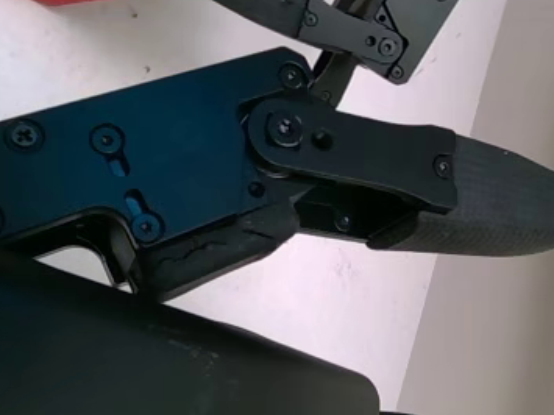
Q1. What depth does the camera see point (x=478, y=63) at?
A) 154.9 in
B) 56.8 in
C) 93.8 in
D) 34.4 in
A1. D

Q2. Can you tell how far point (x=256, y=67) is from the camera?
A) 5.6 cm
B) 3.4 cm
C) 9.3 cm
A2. C

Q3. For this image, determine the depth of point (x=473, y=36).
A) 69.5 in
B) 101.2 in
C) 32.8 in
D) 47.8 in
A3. C

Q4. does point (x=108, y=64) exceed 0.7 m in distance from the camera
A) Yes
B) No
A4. B

